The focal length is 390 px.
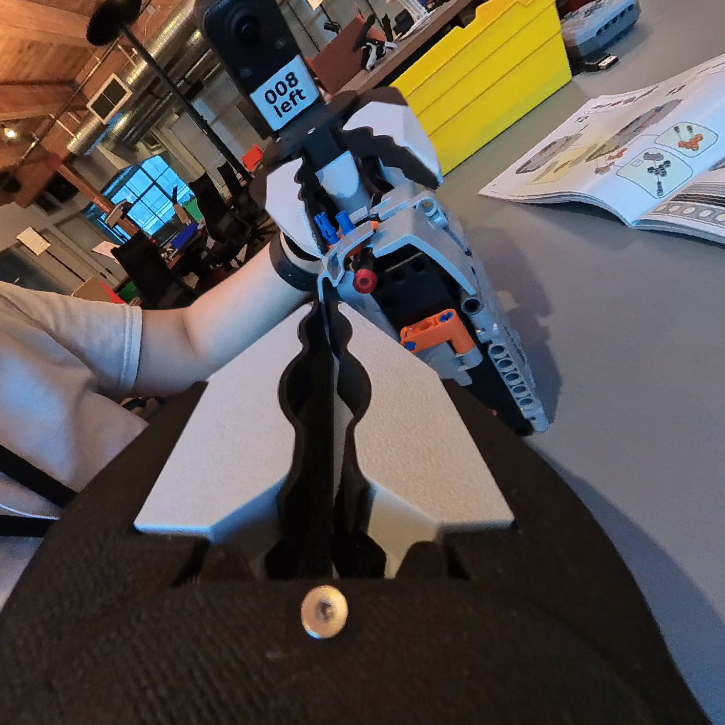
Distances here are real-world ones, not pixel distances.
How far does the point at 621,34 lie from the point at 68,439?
0.67 metres

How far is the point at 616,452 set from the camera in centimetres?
16.2

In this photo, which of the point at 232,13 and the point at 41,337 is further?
the point at 41,337

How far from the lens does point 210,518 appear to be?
2.56 inches

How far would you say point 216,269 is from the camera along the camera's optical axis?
3.79m

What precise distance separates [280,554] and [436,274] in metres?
0.15

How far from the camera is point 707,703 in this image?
0.11 meters

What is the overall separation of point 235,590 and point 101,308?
44.1 cm

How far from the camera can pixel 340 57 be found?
224.7 cm

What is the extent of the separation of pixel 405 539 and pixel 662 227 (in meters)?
0.23

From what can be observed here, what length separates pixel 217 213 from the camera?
130.84 inches

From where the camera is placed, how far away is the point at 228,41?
20.5 cm

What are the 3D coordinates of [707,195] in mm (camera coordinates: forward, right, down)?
(203, 167, -83)

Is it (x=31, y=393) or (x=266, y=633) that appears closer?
(x=266, y=633)

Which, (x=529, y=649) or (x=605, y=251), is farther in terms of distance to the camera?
(x=605, y=251)

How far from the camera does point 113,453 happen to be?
32.6 centimetres

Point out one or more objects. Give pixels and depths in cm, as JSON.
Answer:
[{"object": "grey table", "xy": [649, 377], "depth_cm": 17.3}]

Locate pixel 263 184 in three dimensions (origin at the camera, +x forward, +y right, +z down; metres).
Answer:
(0.221, -0.060, -0.106)
